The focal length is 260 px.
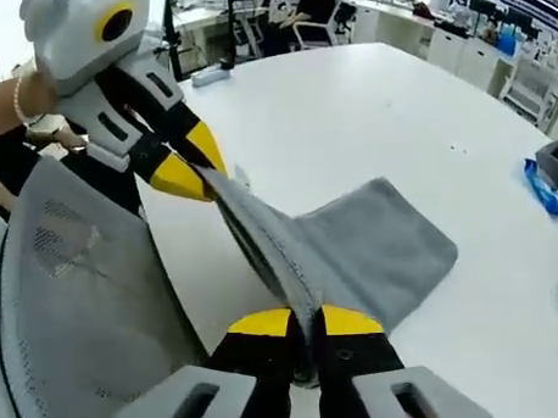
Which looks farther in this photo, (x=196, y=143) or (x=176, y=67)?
(x=176, y=67)

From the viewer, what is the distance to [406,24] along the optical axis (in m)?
2.31

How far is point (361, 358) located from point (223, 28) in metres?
2.94

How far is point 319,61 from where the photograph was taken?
79.2 centimetres

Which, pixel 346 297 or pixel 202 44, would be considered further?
pixel 202 44

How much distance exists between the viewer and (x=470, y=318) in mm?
248

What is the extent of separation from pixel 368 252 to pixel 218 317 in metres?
0.20

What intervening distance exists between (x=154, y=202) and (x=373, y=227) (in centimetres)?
34.6

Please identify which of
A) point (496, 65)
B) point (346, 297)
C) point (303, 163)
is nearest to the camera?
point (346, 297)

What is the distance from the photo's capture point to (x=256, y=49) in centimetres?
217.4

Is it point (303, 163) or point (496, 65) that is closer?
point (303, 163)

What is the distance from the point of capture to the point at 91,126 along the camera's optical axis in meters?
0.13

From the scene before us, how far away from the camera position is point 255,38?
7.020ft

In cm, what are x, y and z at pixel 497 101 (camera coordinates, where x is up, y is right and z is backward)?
(41.2, 85.4, -67.3)

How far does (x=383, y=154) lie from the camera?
454mm

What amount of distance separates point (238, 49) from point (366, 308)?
104.32 inches

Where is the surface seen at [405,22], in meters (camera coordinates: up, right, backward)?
(2.290, 1.518, -2.274)

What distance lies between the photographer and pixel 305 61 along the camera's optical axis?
0.79 m

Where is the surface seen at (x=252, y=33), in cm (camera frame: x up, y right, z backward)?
(169.8, -28.8, -208.6)

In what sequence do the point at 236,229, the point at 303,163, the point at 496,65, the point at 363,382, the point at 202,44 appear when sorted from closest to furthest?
the point at 363,382
the point at 236,229
the point at 303,163
the point at 496,65
the point at 202,44

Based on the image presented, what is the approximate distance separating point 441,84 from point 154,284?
1.01m

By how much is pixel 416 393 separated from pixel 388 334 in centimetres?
24.7

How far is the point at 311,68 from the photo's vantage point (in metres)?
0.74
